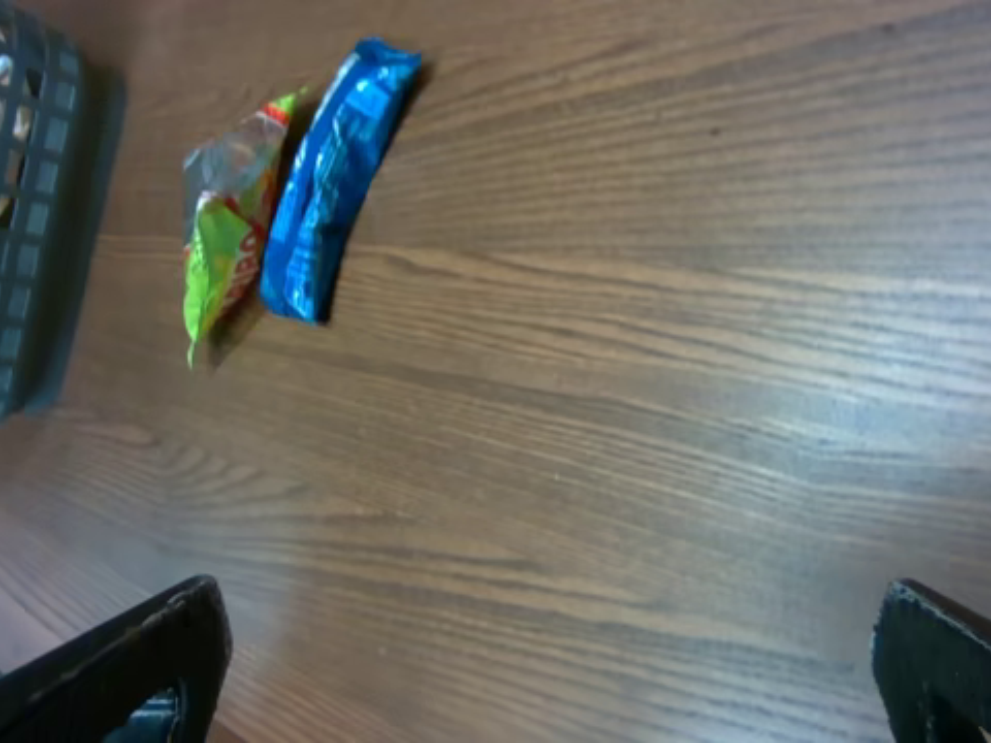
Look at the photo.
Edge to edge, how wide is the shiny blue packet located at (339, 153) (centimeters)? 4.6 cm
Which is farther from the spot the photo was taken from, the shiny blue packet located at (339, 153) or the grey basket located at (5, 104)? the grey basket
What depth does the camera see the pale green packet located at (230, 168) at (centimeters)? 45.4 cm
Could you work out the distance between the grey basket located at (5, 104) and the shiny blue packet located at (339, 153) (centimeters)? 31.5 cm
